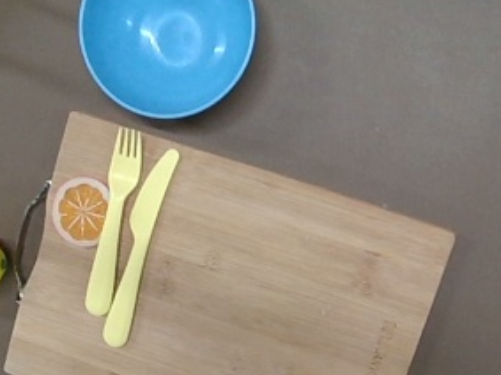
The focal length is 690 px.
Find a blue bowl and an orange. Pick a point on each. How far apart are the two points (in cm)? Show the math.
Blue bowl: pixel (169, 23), depth ≈ 54.9 cm
Orange: pixel (78, 207), depth ≈ 57.3 cm
Gap in the image plane ≈ 16.6 cm
Depth gap = 57.3 - 54.9 = 2.4 cm
Total distance = sqrt(gap in the image plane^2 + depth gap^2) = sqrt(16.6^2 + 2.4^2) = 16.8 cm
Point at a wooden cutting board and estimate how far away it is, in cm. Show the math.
Position in the image: (287, 296)
Edge pixels: (43, 239), (408, 367)
Apparent span = sqrt((408 - 43)^2 + (367 - 239)^2) = 387 px
Real span ≈ 32.2 cm
Distance = focal length * real span / apparent span = 690 * 32.2 / 387 = 57.4 cm
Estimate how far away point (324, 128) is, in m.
0.556
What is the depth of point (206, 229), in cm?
56.6
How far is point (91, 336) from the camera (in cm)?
58.9
